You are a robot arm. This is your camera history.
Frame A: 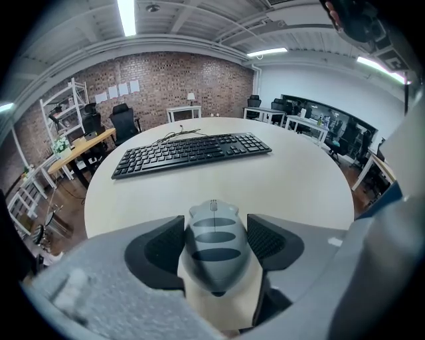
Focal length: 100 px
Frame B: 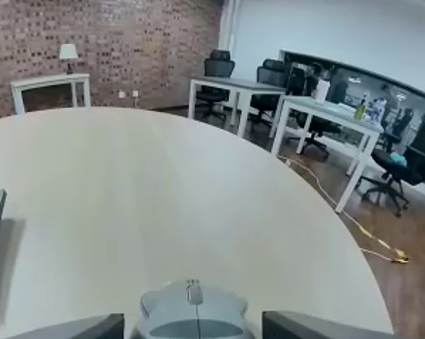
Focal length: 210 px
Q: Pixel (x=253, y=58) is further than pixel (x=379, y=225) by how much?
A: 235.4 centimeters
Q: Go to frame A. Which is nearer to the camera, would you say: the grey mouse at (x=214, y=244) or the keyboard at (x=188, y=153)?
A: The grey mouse
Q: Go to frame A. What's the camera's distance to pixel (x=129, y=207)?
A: 13.8 centimeters
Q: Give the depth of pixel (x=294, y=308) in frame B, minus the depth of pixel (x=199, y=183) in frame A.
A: -5.5 centimeters
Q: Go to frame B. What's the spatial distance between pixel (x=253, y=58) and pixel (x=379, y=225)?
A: 354.5 centimeters
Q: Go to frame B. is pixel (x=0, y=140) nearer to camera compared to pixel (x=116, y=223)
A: No
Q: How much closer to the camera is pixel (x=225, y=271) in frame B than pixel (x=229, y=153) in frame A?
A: 9.0 centimeters
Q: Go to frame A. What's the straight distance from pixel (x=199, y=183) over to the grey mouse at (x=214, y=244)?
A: 12.8 centimeters
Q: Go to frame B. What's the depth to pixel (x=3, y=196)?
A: 15.3 centimeters
